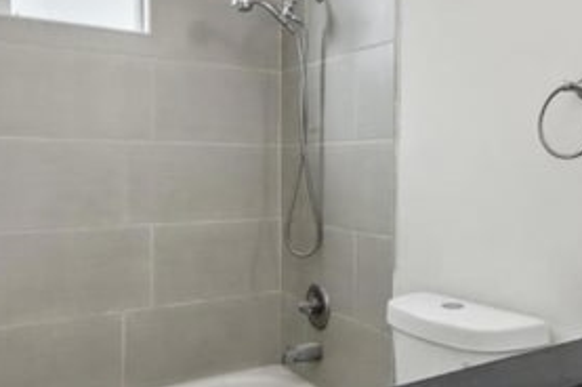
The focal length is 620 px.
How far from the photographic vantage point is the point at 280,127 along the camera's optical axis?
2574 mm

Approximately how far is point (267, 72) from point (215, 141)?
356mm

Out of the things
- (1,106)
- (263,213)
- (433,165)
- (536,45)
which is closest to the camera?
(536,45)

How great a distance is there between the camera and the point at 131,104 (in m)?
2.33

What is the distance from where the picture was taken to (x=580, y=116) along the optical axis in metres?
1.24

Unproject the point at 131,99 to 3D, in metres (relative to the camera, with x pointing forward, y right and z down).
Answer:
(2.33, -0.54, -0.33)

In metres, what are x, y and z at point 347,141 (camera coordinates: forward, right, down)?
(2.12, 0.21, -0.18)

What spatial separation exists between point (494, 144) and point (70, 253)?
149 cm

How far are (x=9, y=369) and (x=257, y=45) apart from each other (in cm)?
142

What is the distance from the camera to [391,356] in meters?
1.93

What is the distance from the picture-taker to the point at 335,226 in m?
2.21

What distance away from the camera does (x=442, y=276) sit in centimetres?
168

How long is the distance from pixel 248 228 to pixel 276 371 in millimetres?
577

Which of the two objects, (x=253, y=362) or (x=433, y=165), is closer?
(x=433, y=165)

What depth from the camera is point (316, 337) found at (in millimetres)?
2348

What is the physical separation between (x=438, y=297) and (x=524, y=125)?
1.65ft

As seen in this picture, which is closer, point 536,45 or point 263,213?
point 536,45

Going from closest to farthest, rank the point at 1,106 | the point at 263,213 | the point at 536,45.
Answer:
the point at 536,45 → the point at 1,106 → the point at 263,213

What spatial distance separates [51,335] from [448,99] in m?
1.54

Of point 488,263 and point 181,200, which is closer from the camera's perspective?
point 488,263

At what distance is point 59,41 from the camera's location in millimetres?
2229

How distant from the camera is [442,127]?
1.67 meters

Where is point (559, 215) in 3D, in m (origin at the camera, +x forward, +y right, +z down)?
(1.30, 0.60, 0.05)
